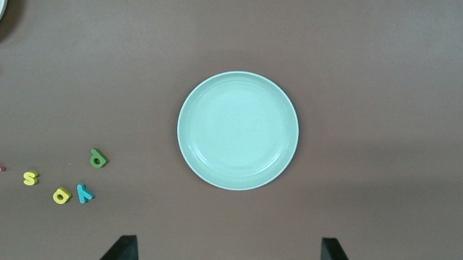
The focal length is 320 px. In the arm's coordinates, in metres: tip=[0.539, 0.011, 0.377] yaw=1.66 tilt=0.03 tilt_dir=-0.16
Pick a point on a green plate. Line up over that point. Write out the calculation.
Green plate: at (236, 131)
Going straight down, the gripper lands at: (245, 134)
Error right in the image: about -0.016 m
Error up in the image: about 0.005 m
Image right, in the arm's axes = (cos(yaw), sin(yaw)) = (cos(1.66), sin(1.66)) = (-0.089, 0.996)
Image up, in the arm's axes = (-sin(yaw), cos(yaw)) = (-0.996, -0.089)
Move = error right * image right + error up * image up = -0.016 * (-0.089, 0.996) + 0.005 * (-0.996, -0.089) = (-0.004, -0.016) m
Target = tip + move = (0.539, 0.011) + (-0.004, -0.016) = (0.535, -0.005) m
Distance to move = sqrt((-0.004)^2 + (-0.016)^2) = 0.016 m
Lined up before moving (within 0.02 m)? 0.016 < 0.02, so yes
